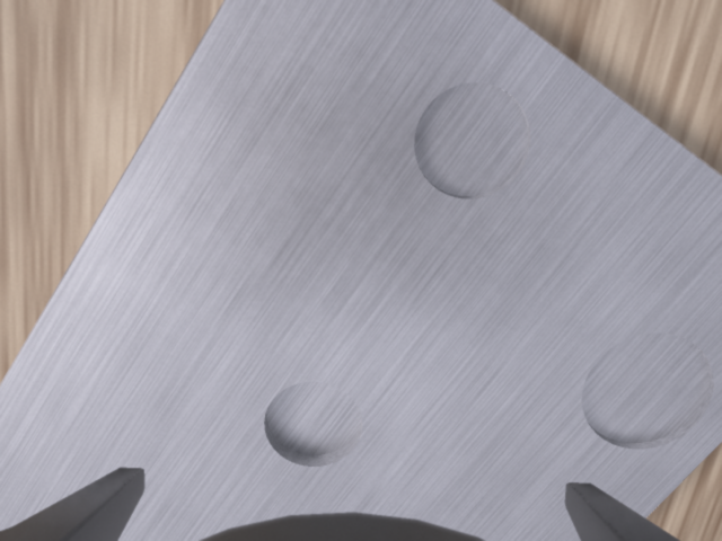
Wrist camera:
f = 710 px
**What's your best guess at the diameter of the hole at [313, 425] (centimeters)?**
3

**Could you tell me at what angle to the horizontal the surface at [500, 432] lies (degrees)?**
0

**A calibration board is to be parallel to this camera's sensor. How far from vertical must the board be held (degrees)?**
70

